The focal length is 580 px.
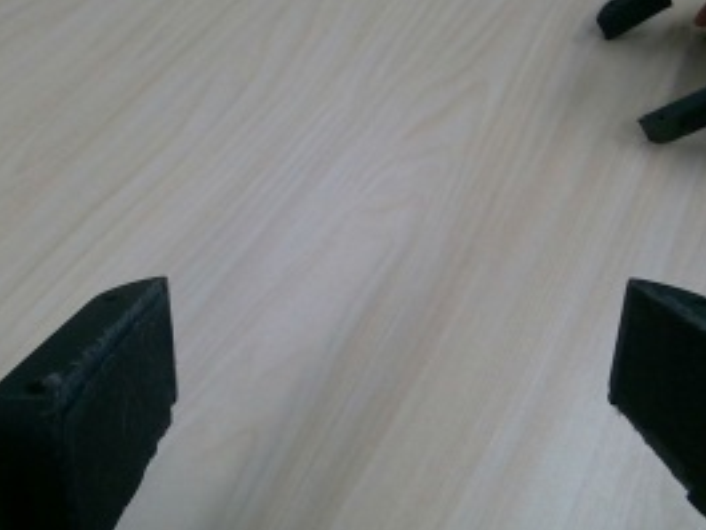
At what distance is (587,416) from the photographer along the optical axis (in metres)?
0.256

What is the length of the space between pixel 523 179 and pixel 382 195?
0.258 ft

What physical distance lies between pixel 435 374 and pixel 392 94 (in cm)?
17.0

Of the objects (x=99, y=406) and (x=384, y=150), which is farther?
(x=384, y=150)

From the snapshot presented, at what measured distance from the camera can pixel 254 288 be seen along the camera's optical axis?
275 millimetres

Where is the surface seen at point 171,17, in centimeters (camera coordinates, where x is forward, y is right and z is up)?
(36.2, -11.4, 15.6)

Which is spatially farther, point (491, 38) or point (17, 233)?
point (491, 38)

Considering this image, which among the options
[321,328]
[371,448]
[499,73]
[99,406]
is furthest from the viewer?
[499,73]

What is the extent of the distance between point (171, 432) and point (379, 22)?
0.907 ft

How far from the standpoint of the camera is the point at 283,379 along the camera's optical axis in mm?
254

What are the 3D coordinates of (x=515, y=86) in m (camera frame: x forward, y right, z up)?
(0.349, 0.097, 0.107)

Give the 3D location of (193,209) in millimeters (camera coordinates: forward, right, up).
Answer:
(294, -82, 29)

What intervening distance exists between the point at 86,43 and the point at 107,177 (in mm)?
104

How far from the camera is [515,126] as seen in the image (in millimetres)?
334

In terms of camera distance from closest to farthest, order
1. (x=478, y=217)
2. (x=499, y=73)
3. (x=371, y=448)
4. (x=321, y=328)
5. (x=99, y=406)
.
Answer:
(x=99, y=406)
(x=371, y=448)
(x=321, y=328)
(x=478, y=217)
(x=499, y=73)

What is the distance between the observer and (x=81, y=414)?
0.065 meters

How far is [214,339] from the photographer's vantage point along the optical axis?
0.857 feet

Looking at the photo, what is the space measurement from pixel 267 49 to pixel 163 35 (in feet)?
0.213

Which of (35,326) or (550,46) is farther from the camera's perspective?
(550,46)

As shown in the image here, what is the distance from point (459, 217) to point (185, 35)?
0.204 meters

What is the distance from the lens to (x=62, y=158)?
0.305 metres

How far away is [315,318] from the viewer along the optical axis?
26.9cm

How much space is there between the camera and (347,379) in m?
0.256
